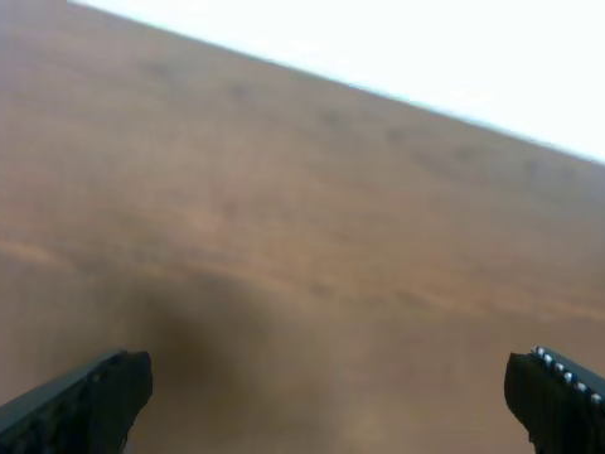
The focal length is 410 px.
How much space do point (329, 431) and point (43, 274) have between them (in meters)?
0.204

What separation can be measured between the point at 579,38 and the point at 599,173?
0.267m

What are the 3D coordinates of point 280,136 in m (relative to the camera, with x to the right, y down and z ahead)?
(-0.023, -0.095, 0.436)

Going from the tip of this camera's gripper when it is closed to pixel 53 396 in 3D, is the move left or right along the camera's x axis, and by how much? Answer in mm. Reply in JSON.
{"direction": "left", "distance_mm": 47}

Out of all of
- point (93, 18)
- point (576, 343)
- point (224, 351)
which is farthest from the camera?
point (93, 18)

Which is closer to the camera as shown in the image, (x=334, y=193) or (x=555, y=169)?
(x=334, y=193)

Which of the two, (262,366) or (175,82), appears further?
(175,82)

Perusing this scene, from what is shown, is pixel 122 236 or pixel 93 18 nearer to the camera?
pixel 122 236

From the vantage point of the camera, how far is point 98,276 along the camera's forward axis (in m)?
0.275

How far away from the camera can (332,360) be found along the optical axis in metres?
0.290

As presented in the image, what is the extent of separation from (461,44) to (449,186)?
0.204 m

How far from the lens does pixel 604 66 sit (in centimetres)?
57.4

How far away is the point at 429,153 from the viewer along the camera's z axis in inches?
20.49

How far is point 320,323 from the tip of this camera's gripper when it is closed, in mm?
215

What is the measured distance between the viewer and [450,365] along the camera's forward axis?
12.59 inches

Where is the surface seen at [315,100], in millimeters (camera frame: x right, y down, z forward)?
(17, -157, 509)

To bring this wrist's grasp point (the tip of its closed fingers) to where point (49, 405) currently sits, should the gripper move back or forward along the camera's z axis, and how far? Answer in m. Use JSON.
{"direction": "back", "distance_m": 0.028}

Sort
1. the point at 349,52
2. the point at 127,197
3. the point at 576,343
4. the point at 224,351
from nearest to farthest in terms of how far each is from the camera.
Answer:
the point at 224,351 → the point at 127,197 → the point at 576,343 → the point at 349,52

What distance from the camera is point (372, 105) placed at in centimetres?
54.9

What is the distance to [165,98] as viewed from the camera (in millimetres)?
413

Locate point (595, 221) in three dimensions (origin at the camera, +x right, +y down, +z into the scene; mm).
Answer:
(431, -8, 568)

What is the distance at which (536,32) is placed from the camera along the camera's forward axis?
527mm

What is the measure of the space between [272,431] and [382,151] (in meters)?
0.339

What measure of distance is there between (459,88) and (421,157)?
157 millimetres

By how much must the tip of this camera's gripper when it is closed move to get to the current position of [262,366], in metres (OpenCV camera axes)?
(-0.032, 0.057, 0.175)

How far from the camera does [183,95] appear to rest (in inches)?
16.77

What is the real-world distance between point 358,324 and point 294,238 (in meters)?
0.090
